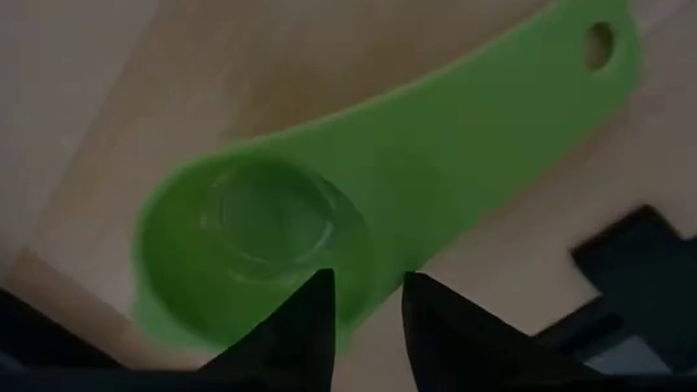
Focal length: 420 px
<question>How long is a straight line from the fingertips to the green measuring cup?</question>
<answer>4.0 centimeters.</answer>
